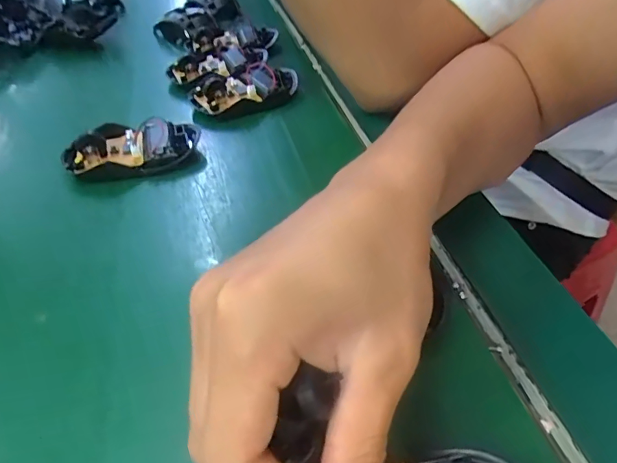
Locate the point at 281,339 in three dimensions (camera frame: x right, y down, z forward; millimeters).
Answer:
(-8, 30, 132)

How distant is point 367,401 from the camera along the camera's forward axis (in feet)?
0.480

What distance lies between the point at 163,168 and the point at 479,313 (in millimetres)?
230

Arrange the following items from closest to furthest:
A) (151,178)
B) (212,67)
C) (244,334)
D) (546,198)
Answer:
1. (244,334)
2. (151,178)
3. (212,67)
4. (546,198)

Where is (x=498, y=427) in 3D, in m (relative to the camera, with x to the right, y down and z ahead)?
(0.124, 0.128, 0.310)

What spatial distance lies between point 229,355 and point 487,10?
1.017ft

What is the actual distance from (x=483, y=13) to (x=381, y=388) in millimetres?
290

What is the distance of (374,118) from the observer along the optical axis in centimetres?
38.5

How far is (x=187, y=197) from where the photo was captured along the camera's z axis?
1.049ft

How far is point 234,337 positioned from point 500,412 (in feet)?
0.822

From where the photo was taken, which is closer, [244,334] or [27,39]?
[244,334]

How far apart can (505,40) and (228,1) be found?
394 mm

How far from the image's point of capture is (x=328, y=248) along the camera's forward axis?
0.478 ft

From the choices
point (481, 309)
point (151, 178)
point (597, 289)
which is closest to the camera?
point (481, 309)

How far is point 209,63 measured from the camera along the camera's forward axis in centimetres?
47.0

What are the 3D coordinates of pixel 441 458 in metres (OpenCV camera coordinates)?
(0.050, 0.086, 0.179)

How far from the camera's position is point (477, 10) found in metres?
0.331

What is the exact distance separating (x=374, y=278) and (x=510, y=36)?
24.8 cm

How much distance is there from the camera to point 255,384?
0.423 ft

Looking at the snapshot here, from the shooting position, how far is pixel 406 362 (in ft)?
0.490

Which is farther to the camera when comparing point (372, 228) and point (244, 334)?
point (372, 228)

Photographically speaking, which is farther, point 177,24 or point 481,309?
point 177,24

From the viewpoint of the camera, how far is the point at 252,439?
0.426ft
